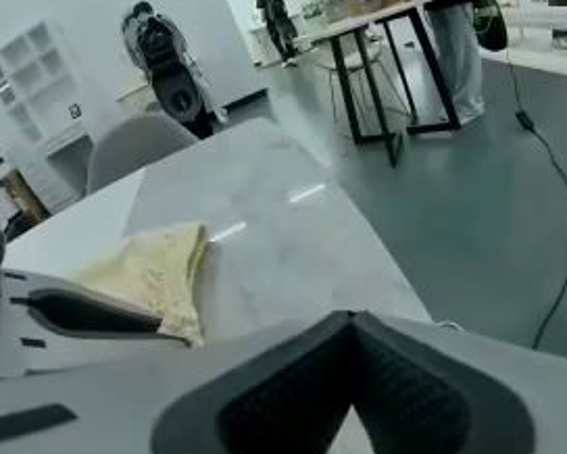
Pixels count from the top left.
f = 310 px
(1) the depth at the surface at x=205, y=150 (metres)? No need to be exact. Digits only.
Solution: 0.5
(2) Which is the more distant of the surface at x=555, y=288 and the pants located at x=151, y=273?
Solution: surface at x=555, y=288
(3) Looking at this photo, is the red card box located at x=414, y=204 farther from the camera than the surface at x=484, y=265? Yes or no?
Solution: Not in frame
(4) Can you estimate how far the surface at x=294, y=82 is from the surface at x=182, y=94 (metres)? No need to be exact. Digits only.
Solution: 1.9
